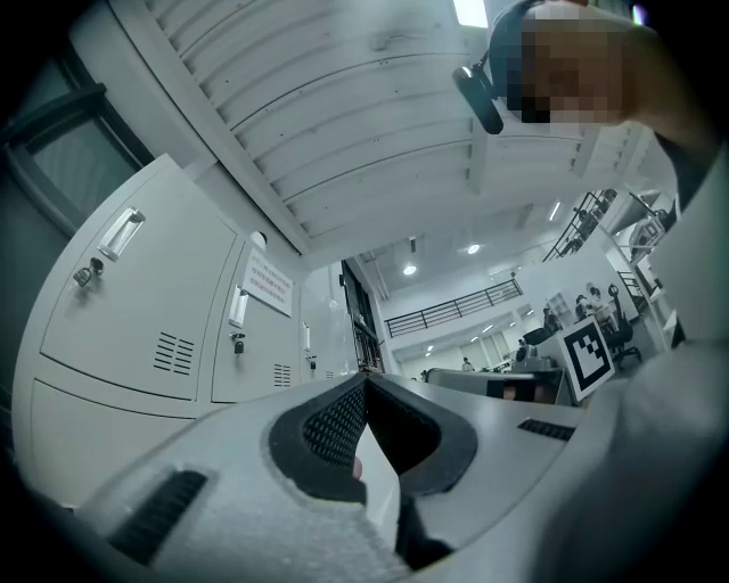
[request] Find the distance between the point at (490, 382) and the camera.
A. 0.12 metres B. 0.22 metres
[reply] A
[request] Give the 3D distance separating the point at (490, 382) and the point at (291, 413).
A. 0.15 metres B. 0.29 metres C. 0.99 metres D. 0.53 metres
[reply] A
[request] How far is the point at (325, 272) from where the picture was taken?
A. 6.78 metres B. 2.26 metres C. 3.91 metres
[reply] B
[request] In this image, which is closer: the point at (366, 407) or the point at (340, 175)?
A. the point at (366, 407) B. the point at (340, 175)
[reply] A
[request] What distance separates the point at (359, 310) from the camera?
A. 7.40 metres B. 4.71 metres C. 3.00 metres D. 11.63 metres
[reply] B
